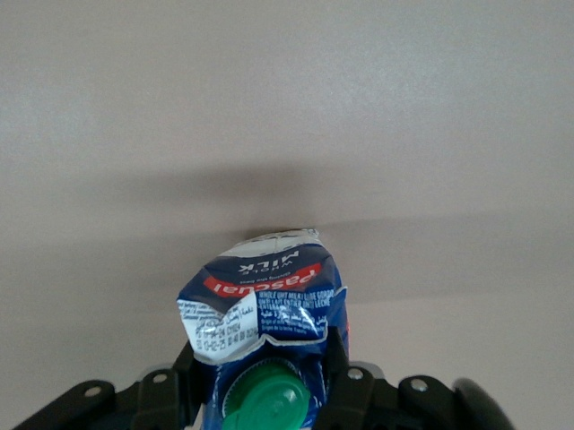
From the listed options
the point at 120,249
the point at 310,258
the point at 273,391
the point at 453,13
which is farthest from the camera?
the point at 120,249

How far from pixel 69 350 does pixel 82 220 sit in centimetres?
14.7

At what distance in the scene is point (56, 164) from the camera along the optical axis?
0.317m

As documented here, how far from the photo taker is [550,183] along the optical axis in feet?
0.977

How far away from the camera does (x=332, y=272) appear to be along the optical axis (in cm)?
17.3

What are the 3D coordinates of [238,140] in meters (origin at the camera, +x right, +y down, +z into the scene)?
(-0.045, -0.067, 0.303)

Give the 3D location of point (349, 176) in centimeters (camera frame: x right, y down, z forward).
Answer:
(5.3, -3.6, 30.6)

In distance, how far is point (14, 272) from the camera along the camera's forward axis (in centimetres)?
34.5

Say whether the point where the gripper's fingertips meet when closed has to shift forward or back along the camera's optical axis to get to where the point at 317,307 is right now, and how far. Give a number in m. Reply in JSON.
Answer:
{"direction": "back", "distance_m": 0.018}

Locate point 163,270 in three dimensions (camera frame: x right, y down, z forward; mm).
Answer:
(-122, 53, 337)

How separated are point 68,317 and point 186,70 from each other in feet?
0.903

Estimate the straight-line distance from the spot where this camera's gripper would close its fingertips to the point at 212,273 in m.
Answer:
0.045

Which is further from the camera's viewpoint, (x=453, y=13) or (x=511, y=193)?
(x=511, y=193)

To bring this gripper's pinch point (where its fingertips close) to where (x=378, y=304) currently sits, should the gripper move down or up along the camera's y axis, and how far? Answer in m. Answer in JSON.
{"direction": "down", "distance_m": 0.025}

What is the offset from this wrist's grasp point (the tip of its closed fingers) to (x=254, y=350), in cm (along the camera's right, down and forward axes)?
(-0.3, -0.7, -2.8)

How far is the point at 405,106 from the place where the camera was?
0.950 ft

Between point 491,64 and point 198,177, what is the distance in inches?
10.37

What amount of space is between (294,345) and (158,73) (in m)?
0.259

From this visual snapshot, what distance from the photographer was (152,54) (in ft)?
0.951

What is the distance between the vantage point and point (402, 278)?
1.068 ft

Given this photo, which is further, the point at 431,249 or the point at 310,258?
the point at 431,249

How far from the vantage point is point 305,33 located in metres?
0.280

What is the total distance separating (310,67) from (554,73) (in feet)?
0.645

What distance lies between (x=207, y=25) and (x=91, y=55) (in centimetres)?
10.3

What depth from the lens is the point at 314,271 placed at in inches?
6.92

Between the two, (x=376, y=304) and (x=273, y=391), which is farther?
(x=376, y=304)

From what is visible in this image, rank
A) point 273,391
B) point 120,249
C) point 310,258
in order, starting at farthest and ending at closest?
point 120,249 → point 310,258 → point 273,391
